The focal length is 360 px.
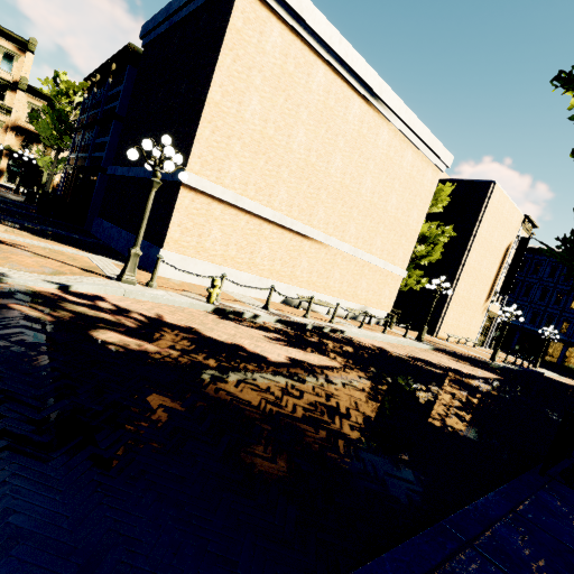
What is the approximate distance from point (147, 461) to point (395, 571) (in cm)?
200

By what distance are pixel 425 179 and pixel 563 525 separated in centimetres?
1899

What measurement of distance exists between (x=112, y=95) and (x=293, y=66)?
43.0 feet

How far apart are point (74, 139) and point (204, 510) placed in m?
31.5

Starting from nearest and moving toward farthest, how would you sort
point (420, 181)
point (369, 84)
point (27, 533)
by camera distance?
point (27, 533)
point (369, 84)
point (420, 181)

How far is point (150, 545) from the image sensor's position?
6.97 ft

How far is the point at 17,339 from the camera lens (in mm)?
4291

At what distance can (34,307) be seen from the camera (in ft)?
18.1

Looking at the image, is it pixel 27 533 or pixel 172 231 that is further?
pixel 172 231

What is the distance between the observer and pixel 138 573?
1.93m

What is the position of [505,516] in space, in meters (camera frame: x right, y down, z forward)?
(2.24, 2.35, 3.57)

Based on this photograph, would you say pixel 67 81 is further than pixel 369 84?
Yes

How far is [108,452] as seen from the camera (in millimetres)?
2826

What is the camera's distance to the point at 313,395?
225 inches

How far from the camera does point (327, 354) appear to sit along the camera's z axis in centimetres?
906

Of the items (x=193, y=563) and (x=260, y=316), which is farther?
(x=260, y=316)

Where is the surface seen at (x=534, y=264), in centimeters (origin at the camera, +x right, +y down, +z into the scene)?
(3137, -287, 4551)

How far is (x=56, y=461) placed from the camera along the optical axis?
8.39ft

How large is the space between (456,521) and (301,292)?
13.2m

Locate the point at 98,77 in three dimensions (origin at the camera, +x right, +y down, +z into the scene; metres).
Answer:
(-12.63, -13.97, 24.68)

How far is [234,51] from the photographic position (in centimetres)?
1180

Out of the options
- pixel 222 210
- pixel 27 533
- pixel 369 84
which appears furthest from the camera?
pixel 369 84

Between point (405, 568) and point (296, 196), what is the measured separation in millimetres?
13662
